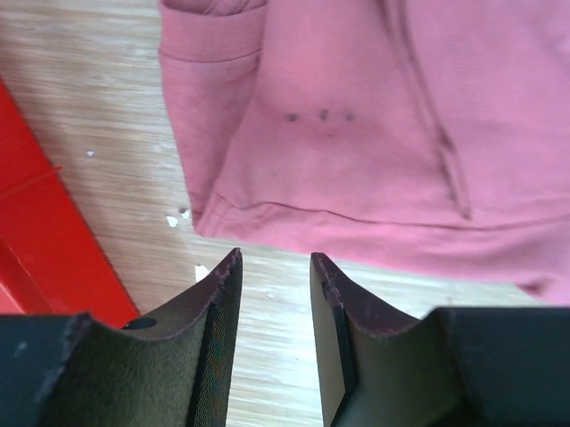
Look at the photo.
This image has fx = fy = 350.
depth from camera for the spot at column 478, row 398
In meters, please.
Roughly 0.031 m.
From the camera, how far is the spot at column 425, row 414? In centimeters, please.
Roughly 4.2 cm.
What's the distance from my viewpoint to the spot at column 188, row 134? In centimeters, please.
Estimated at 18.9 cm.
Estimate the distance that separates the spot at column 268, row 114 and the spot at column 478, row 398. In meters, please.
Looks like 0.165 m.
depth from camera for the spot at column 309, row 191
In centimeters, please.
Looks like 19.5 cm.
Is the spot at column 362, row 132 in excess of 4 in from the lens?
Yes
